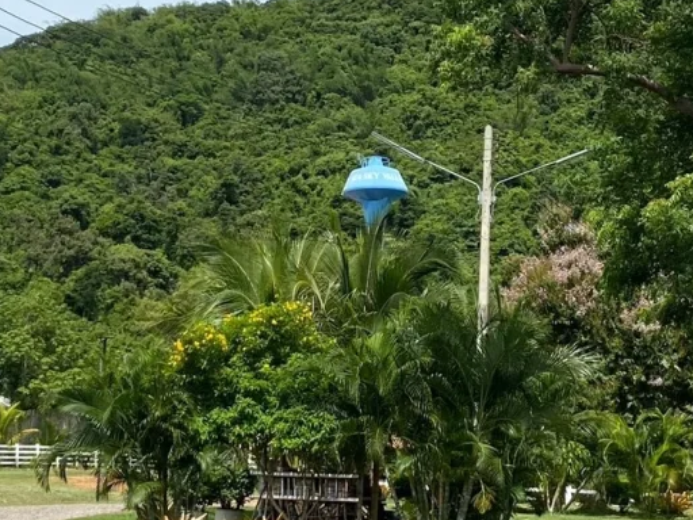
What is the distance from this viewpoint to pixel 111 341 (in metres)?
52.7

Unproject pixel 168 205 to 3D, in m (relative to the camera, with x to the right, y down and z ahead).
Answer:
(-10.27, -3.16, 72.88)

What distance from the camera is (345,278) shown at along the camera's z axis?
2433 cm

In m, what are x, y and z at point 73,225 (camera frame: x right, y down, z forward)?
(-15.30, -1.93, 70.90)

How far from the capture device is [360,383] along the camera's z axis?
19.0 metres

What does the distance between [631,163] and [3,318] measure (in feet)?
145

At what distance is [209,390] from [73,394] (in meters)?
2.16

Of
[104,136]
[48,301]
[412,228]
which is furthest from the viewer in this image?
[104,136]

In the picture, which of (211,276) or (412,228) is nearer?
(211,276)

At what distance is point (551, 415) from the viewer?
63.6ft

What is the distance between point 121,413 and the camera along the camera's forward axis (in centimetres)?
1965

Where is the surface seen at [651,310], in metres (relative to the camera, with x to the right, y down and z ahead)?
(4.97, 0.83, 20.47)

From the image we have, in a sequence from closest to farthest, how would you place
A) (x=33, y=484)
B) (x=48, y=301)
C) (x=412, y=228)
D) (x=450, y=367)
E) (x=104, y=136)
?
(x=450, y=367)
(x=33, y=484)
(x=412, y=228)
(x=48, y=301)
(x=104, y=136)

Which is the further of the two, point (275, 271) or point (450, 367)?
point (275, 271)

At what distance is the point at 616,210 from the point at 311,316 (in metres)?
5.50

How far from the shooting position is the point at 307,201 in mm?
59087

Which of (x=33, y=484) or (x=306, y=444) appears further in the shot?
(x=33, y=484)

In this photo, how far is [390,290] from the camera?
2400 cm

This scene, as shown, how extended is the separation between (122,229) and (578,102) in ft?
101

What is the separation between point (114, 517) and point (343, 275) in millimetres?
7608

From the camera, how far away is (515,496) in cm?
2020

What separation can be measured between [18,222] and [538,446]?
5577 centimetres

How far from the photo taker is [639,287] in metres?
20.3
